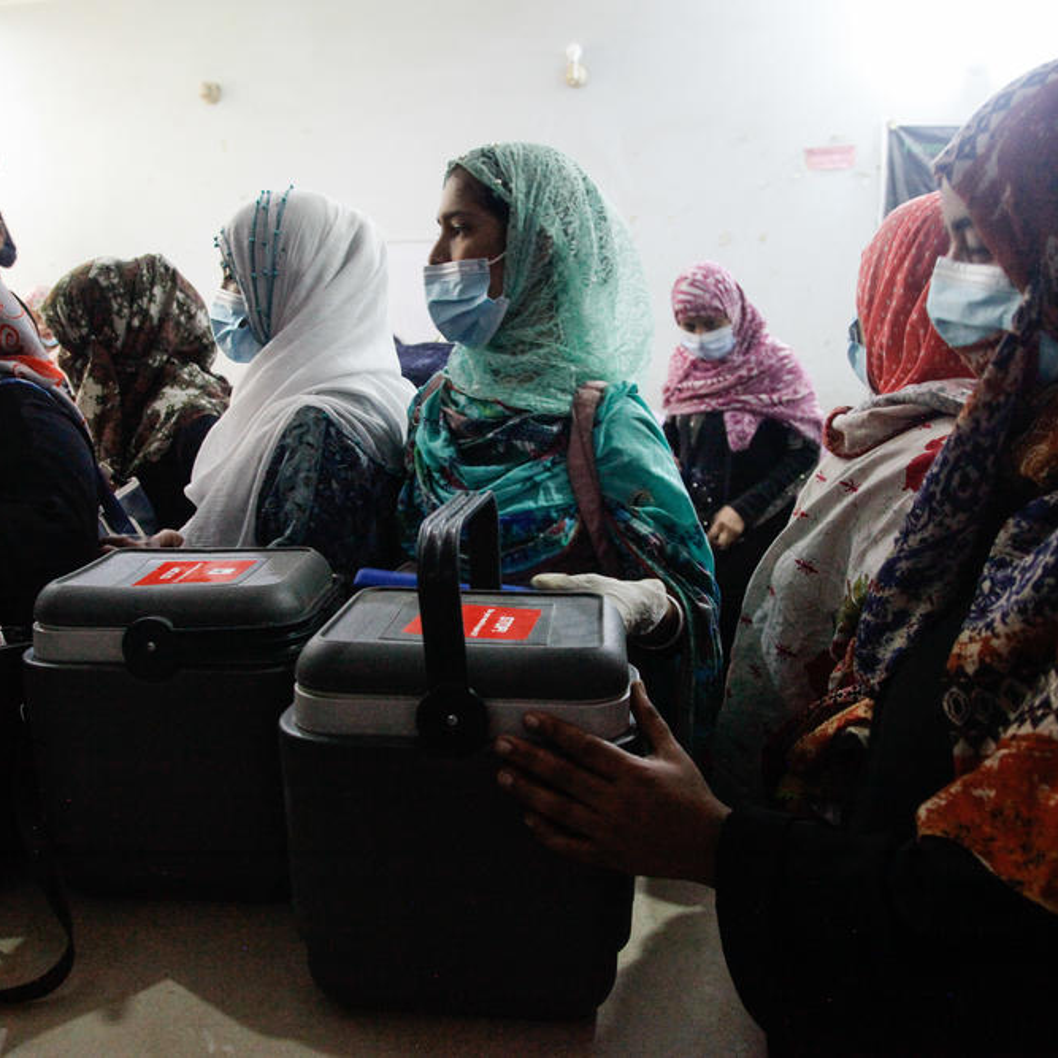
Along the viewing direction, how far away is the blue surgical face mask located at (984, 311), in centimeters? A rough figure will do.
About 81 cm
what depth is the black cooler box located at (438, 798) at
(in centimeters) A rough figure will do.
About 68 cm
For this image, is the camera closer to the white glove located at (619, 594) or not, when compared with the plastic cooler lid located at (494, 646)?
No
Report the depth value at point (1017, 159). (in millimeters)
About 757 mm
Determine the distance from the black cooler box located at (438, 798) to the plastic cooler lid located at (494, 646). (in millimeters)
About 110 mm
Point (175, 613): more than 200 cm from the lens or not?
No
